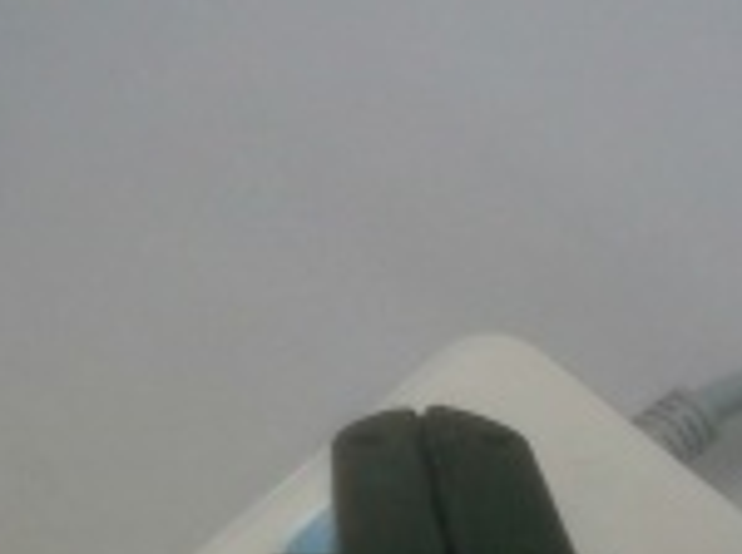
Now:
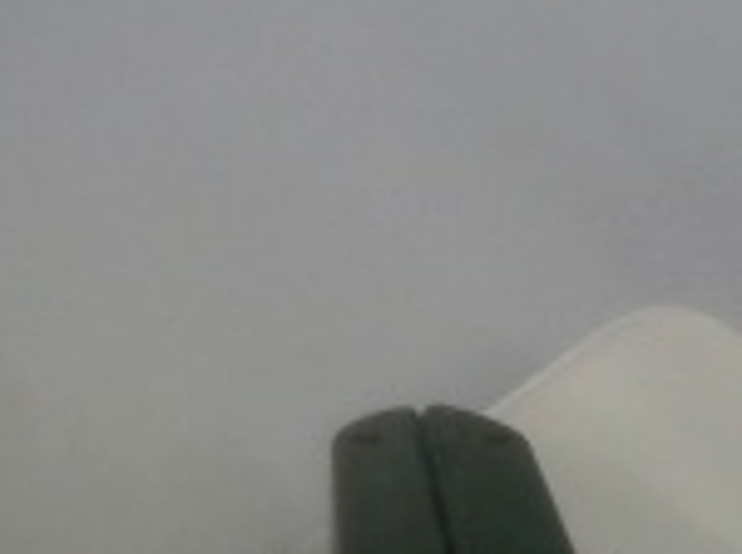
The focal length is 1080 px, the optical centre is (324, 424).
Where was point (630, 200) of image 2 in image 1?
[473, 287]
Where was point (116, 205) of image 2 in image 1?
[107, 329]
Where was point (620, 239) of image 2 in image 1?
[469, 314]
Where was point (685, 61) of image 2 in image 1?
[502, 193]
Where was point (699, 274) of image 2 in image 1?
[527, 331]
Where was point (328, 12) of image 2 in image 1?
[248, 186]
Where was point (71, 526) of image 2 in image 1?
[92, 550]
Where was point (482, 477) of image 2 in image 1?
on the gripper
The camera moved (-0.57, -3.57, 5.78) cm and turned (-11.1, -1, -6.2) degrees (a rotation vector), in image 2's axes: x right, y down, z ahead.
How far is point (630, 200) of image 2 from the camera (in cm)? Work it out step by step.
Same point in image 1: (473, 287)
Lens distortion: small
With the camera's turn undone = (473, 287) rotated by (11.1, 1, 6.2) degrees = (525, 85)
Shift in y = 85 - 200 = -115 px
Pixels from centre = 85 - 424 = -339 px
Depth = (focal length · move down - pixels from centre · move ahead) / shift = (1080 · (-3.57) - (-339) · 5.78) / (-115) = (-3855.6 - (-1959.42)) / (-115) = -1896.18 / (-115) = 16.5 cm
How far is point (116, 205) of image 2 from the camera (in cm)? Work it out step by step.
Same point in image 1: (107, 329)
Lens distortion: small
With the camera's turn undone = (107, 329) rotated by (11.1, 1, 6.2) degrees = (142, 90)
Shift in y = 90 - 205 = -115 px
Pixels from centre = 90 - 424 = -334 px
Depth = (focal length · move down - pixels from centre · move ahead) / shift = (1080 · (-3.57) - (-334) · 5.78) / (-115) = (-3855.6 - (-1930.52)) / (-115) = -1925.08 / (-115) = 16.7 cm
